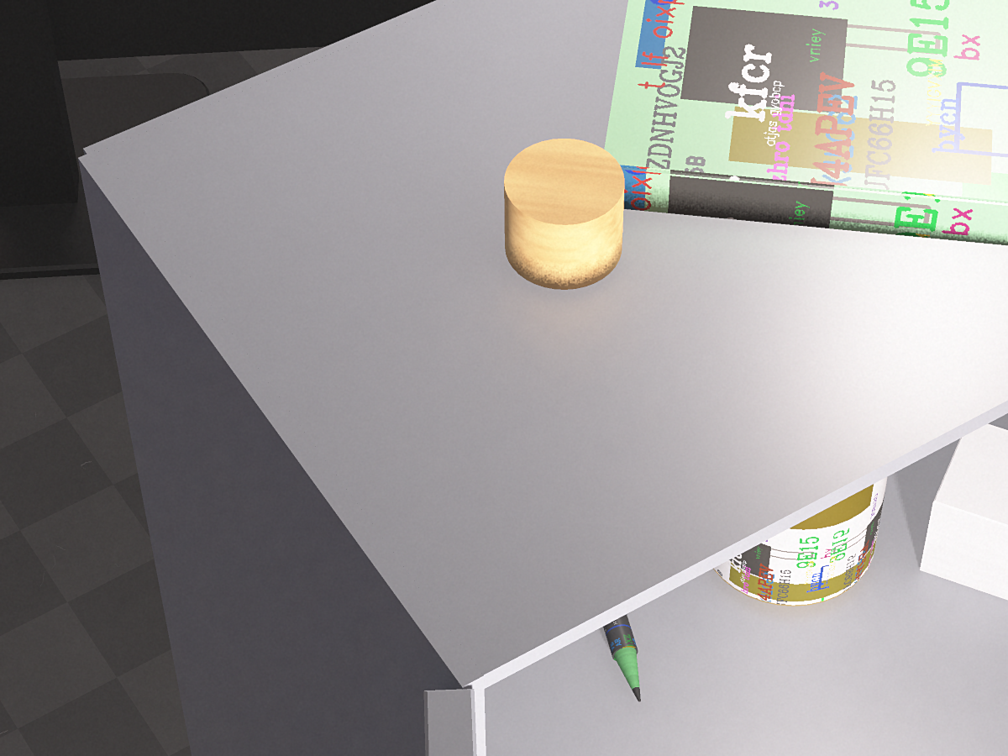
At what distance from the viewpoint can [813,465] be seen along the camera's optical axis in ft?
2.51

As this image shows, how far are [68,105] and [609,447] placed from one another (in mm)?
980

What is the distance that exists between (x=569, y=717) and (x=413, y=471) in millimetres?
303

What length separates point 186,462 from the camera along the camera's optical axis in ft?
2.95

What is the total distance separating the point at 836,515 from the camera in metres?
1.03

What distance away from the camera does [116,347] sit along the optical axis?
0.92 metres

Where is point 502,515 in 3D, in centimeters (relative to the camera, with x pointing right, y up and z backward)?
(0.0, -4.0, -75.5)

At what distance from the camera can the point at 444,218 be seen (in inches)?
32.75

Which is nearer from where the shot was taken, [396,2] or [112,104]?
[396,2]

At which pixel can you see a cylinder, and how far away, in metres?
(564, 213), 0.792 metres

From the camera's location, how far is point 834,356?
793 mm

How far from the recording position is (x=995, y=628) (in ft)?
3.51

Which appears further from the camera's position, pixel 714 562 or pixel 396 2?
pixel 396 2

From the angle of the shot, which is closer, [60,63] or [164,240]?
[164,240]

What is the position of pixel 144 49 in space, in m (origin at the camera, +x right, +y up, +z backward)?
(-0.217, 0.198, -1.564)

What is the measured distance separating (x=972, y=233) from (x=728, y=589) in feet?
0.98

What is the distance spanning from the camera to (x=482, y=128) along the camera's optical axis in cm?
85.8

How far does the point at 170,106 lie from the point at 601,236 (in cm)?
92.2
